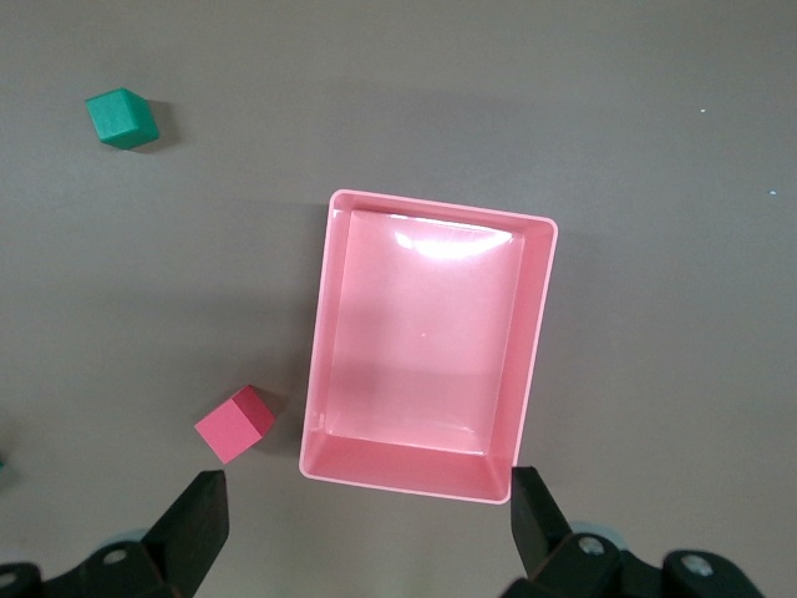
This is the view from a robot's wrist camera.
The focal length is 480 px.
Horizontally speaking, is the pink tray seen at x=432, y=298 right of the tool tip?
yes
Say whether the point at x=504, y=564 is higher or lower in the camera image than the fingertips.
lower
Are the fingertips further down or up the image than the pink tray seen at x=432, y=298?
down
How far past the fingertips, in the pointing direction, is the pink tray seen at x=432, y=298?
45 centimeters
